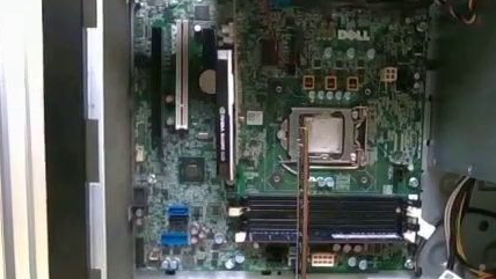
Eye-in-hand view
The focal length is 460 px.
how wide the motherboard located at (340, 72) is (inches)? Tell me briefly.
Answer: The motherboard located at (340, 72) is approximately 9.6 inches in width.
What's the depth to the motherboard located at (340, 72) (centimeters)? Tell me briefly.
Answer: The distance between the lens and the motherboard located at (340, 72) is 38.4 centimeters.
